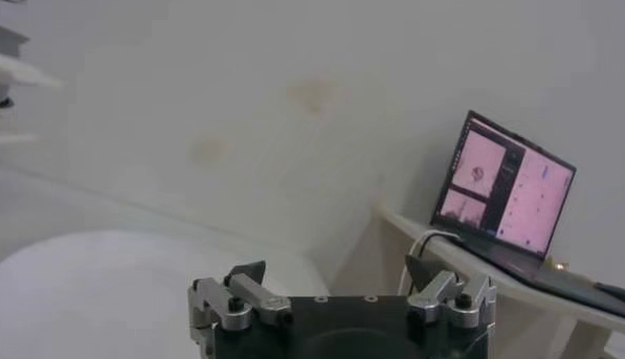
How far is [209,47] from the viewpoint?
2.147 ft

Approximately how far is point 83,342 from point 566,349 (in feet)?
3.30

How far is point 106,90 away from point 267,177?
0.33 meters

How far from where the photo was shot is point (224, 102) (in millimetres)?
674

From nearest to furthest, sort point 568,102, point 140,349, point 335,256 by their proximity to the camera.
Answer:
point 140,349
point 335,256
point 568,102

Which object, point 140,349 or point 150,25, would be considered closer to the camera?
point 140,349

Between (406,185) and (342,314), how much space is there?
0.68 m

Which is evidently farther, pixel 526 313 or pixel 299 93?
pixel 526 313

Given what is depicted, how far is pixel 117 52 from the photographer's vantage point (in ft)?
2.04

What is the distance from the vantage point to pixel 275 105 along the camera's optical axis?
69.9cm

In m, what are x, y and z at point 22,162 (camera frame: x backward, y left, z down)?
(-0.603, 0.499, -0.029)

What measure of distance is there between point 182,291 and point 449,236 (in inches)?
17.78

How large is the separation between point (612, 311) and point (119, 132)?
2.983 feet

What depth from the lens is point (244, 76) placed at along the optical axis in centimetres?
67.6

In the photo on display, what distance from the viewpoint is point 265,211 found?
727 millimetres

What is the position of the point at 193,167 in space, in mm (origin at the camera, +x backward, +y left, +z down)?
(-678, 232, -22)

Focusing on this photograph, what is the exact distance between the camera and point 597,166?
36.02 inches

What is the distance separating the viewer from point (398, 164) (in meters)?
0.79

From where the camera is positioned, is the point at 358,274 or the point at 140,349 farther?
the point at 358,274

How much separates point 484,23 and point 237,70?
56.7 cm

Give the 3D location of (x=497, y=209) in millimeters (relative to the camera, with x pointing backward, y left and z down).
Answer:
(-776, -427, 70)

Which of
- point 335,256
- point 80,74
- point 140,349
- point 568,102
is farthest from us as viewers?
point 568,102

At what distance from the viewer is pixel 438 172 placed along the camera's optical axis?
815mm
